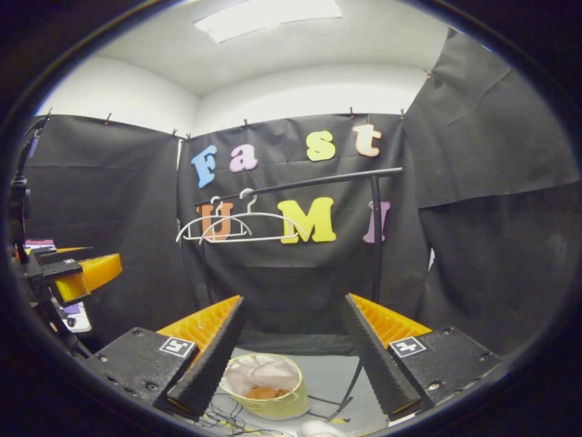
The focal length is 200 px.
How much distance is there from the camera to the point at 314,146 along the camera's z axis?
3.662ft

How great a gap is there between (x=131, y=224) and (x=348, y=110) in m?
1.740

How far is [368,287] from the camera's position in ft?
3.354

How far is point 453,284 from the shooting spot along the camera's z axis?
2.218ft

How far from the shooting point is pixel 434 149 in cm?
80.7

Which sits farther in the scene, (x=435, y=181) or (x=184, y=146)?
(x=184, y=146)

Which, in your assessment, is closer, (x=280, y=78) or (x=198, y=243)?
(x=198, y=243)

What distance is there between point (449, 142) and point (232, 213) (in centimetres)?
130.9

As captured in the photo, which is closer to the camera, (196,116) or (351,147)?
(351,147)

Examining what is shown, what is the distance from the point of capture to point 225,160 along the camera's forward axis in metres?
1.196

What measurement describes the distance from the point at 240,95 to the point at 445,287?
2.463m

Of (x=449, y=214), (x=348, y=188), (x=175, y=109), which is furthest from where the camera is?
(x=175, y=109)

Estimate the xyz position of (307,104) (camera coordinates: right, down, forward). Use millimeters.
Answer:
(138, -1117, 1407)

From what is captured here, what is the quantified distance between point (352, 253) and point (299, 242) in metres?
0.306

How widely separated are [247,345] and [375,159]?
5.431 feet

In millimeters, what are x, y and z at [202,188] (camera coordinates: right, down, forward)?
(-597, -233, 1212)

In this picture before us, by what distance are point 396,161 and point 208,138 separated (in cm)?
129.9

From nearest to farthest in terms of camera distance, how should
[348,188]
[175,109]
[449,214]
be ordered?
[449,214] < [348,188] < [175,109]

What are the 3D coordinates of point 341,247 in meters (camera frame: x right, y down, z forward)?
(0.280, 0.184, 1.040)

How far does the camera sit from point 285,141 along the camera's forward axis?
114.9 cm

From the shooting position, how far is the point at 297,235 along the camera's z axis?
1.078 meters

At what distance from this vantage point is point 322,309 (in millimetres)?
1050

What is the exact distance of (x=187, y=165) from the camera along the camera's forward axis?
49.08 inches
